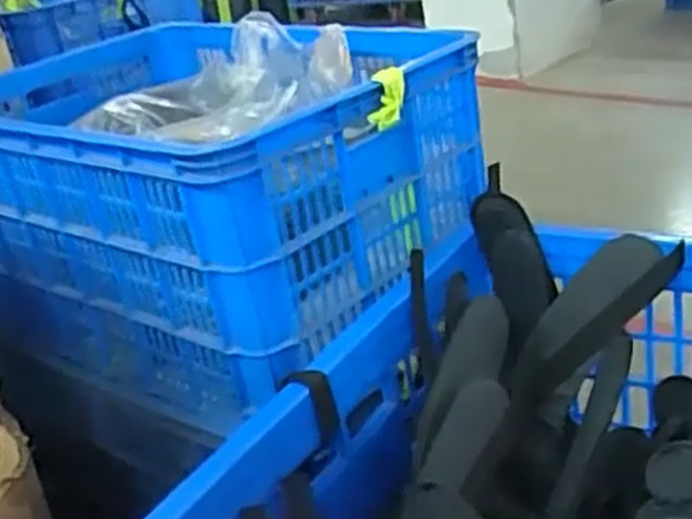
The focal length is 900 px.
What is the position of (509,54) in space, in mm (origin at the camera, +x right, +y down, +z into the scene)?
(497, -624, 2670)

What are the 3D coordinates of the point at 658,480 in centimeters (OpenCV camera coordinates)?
(24.7, 17.5, 69.5)

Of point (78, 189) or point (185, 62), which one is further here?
point (185, 62)

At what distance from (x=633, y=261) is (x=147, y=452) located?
1.890ft

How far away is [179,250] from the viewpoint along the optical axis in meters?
0.862

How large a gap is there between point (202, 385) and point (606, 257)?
0.431m

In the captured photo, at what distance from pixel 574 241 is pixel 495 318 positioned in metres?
0.126

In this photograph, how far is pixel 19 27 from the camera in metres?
1.642

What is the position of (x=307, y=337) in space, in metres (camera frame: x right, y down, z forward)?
(-0.035, 0.075, 0.868)

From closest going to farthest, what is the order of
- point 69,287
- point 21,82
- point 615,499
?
point 615,499 < point 69,287 < point 21,82

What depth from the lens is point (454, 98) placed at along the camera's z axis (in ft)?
3.181

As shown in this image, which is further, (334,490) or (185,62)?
(185,62)

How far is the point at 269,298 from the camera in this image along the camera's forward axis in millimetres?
838

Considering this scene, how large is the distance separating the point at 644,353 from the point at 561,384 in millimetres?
104

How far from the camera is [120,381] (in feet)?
3.395

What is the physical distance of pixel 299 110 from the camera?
2.657 ft

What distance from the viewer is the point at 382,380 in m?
0.852

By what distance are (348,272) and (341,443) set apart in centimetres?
18.7

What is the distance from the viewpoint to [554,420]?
3.012ft

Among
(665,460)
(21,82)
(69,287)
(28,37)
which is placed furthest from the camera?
(28,37)

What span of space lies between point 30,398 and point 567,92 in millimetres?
1912

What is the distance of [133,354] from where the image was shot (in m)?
1.004

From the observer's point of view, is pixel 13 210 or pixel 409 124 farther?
pixel 13 210
